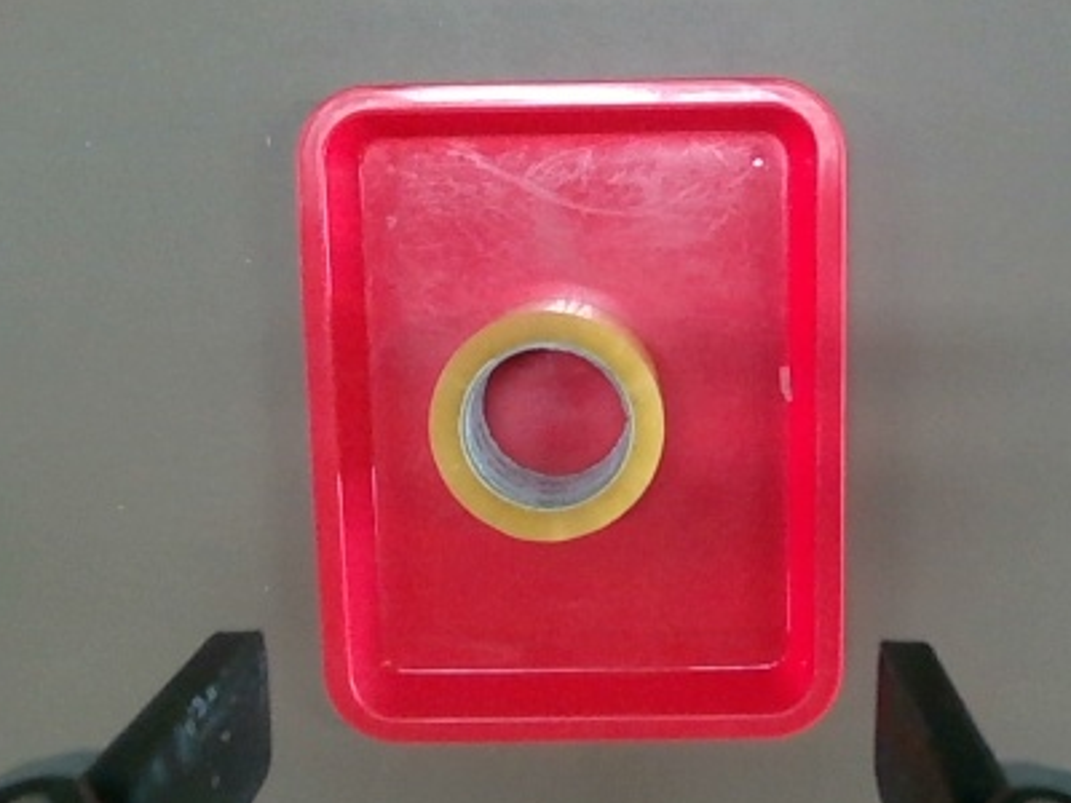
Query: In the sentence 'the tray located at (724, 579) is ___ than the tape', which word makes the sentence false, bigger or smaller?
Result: smaller
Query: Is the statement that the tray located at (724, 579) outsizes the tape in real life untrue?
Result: no
